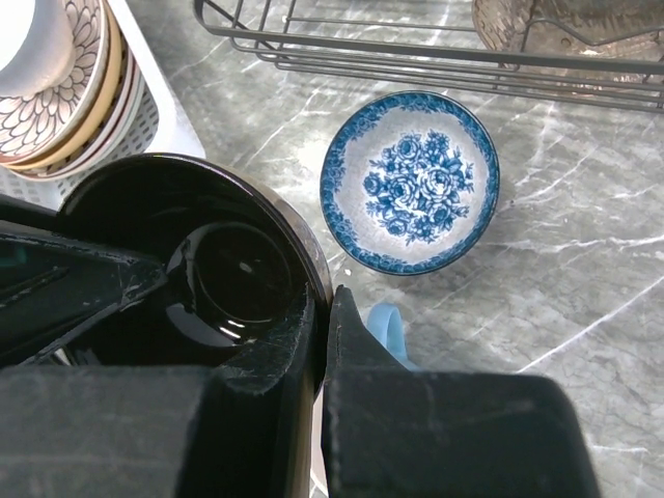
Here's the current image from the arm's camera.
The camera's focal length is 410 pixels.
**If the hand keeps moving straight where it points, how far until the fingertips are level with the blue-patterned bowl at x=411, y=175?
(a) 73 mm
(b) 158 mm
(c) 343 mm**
(b) 158 mm

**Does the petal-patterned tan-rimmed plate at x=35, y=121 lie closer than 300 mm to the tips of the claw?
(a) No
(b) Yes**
(a) No

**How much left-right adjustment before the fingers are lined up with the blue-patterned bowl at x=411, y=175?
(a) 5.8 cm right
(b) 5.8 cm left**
(a) 5.8 cm right

